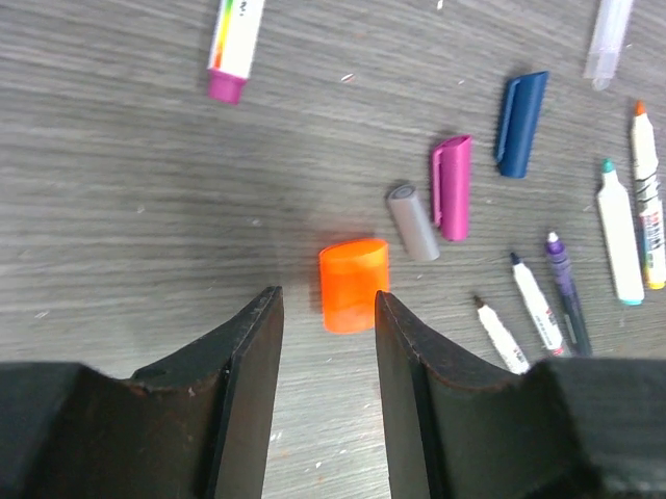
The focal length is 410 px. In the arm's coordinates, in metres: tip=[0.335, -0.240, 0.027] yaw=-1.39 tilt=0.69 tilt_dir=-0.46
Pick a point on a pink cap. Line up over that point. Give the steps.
Pink cap: pixel (452, 156)
Where the gripper would land: (327, 297)
Error right in the image ≈ 0.050 m
Error up in the image ≈ 0.049 m
Image right, in the arm's axes = (cos(yaw), sin(yaw)) = (cos(-1.39), sin(-1.39)) = (0.180, -0.984)
Image up, in the arm's axes = (-sin(yaw), cos(yaw)) = (0.984, 0.180)
Move = error right × image right + error up × image up = 0.050 × (0.180, -0.984) + 0.049 × (0.984, 0.180) = (0.057, -0.040) m
Goal = tip + move = (0.335, -0.240) + (0.057, -0.040) = (0.392, -0.280) m
Distance to move = √(0.057² + (-0.040)²) = 0.070 m
Lined up already (within 0.02 m)? 0.070 ≥ 0.02, so no
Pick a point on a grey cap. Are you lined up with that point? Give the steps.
Grey cap: pixel (408, 212)
Where the gripper would land: (327, 297)
Error right in the image ≈ 0.033 m
Error up in the image ≈ 0.029 m
Image right, in the arm's axes = (cos(yaw), sin(yaw)) = (cos(-1.39), sin(-1.39)) = (0.180, -0.984)
Image up, in the arm's axes = (-sin(yaw), cos(yaw)) = (0.984, 0.180)
Move = error right × image right + error up × image up = 0.033 × (0.180, -0.984) + 0.029 × (0.984, 0.180) = (0.034, -0.027) m
Goal = tip + move = (0.335, -0.240) + (0.034, -0.027) = (0.369, -0.267) m
Distance to move = √(0.034² + (-0.027)²) = 0.043 m
Lined up (within 0.02 m)? 0.043 ≥ 0.02, so no
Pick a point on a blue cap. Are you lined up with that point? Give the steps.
Blue cap: pixel (526, 90)
Where the gripper would land: (327, 297)
Error right in the image ≈ 0.084 m
Error up in the image ≈ 0.073 m
Image right, in the arm's axes = (cos(yaw), sin(yaw)) = (cos(-1.39), sin(-1.39)) = (0.180, -0.984)
Image up, in the arm's axes = (-sin(yaw), cos(yaw)) = (0.984, 0.180)
Move = error right × image right + error up × image up = 0.084 × (0.180, -0.984) + 0.073 × (0.984, 0.180) = (0.087, -0.070) m
Goal = tip + move = (0.335, -0.240) + (0.087, -0.070) = (0.422, -0.310) m
Distance to move = √(0.087² + (-0.070)²) = 0.112 m
Lined up (within 0.02 m)? 0.112 ≥ 0.02, so no
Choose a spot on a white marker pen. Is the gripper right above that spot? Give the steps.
White marker pen: pixel (239, 16)
Where the gripper would land: (327, 297)
Error right in the image ≈ -0.028 m
Error up in the image ≈ 0.088 m
Image right, in the arm's axes = (cos(yaw), sin(yaw)) = (cos(-1.39), sin(-1.39)) = (0.180, -0.984)
Image up, in the arm's axes = (-sin(yaw), cos(yaw)) = (0.984, 0.180)
Move = error right × image right + error up × image up = -0.028 × (0.180, -0.984) + 0.088 × (0.984, 0.180) = (0.082, 0.043) m
Goal = tip + move = (0.335, -0.240) + (0.082, 0.043) = (0.417, -0.197) m
Distance to move = √(0.082² + 0.043²) = 0.093 m
Lined up (within 0.02 m)? 0.093 ≥ 0.02, so no
